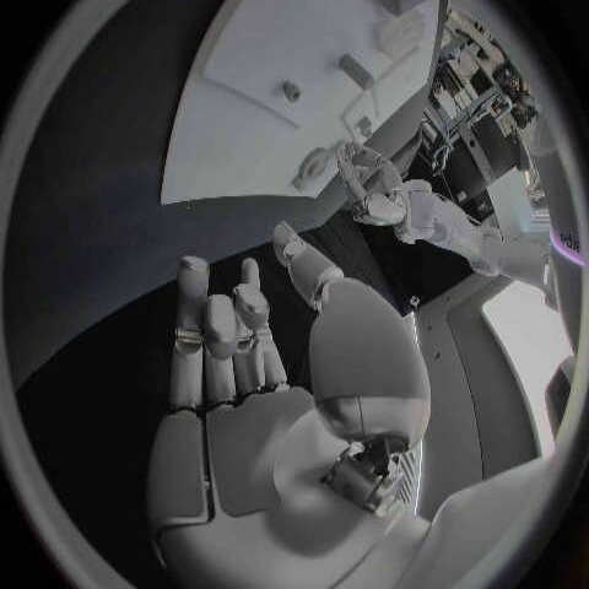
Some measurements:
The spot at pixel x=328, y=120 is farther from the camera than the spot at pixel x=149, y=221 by 5.0 cm.
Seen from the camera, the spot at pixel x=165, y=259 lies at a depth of 20.9 cm.
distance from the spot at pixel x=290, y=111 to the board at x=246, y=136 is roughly 5.2 cm
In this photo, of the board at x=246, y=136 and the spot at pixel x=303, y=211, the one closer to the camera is the board at x=246, y=136.
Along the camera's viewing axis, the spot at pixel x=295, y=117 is 14.9 cm out.
